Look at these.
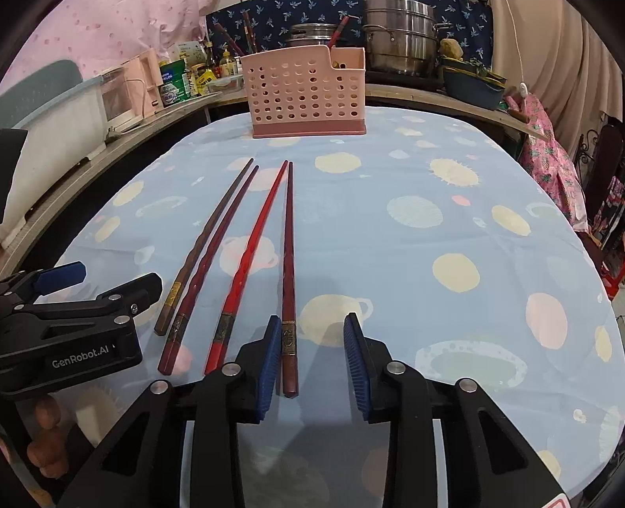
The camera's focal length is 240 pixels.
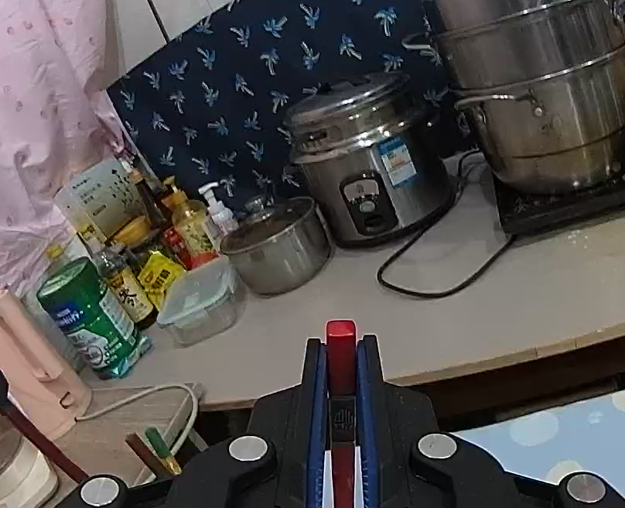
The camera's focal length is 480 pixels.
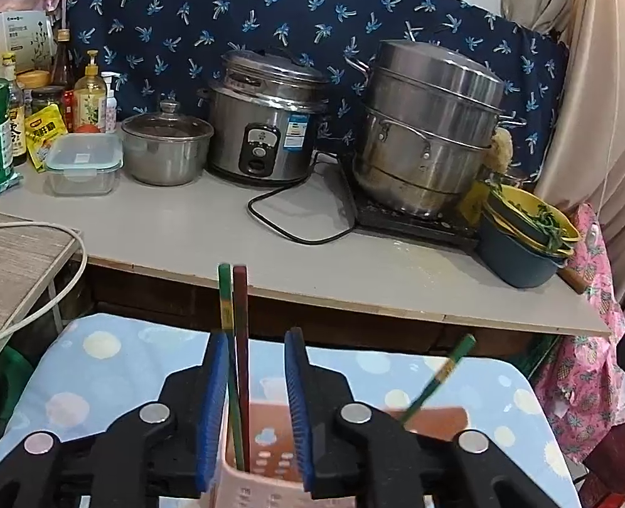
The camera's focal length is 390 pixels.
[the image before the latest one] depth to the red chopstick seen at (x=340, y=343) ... 11.1 centimetres
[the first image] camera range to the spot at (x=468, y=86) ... 50.5 centimetres
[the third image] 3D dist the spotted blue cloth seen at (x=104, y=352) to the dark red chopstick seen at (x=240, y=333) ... 28.8 centimetres
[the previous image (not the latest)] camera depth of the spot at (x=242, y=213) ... 120.1 centimetres
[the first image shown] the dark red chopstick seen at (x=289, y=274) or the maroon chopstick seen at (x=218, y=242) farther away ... The maroon chopstick
